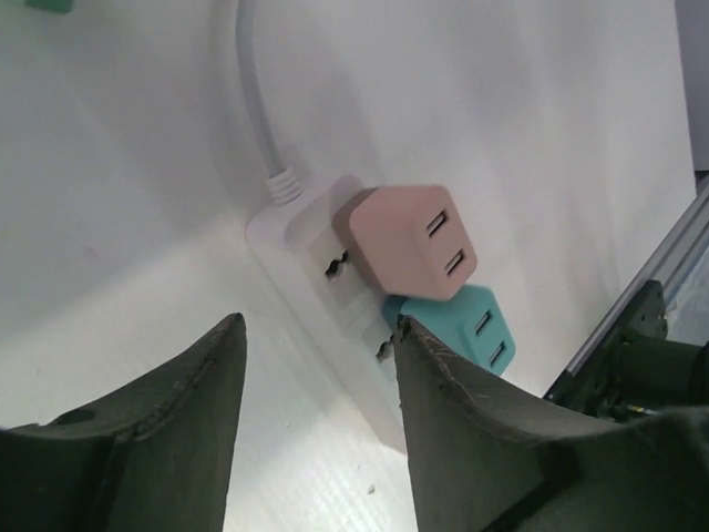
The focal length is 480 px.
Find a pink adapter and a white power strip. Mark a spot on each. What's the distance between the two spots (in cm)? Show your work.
Pink adapter: pixel (399, 227), depth ≈ 16.7 cm
White power strip: pixel (294, 244), depth ≈ 19.0 cm
Offset across the image ≈ 3.9 cm
Depth offset = 19.0 - 16.7 = 2.3 cm
Straight-line distance = √(offset across the image² + depth offset²) = √(3.9² + 2.3²) = 4.5 cm
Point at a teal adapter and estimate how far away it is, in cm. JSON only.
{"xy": [464, 320], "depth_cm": 18.6}
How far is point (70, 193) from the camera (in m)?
0.168
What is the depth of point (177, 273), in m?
0.194
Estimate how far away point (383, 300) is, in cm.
21.9
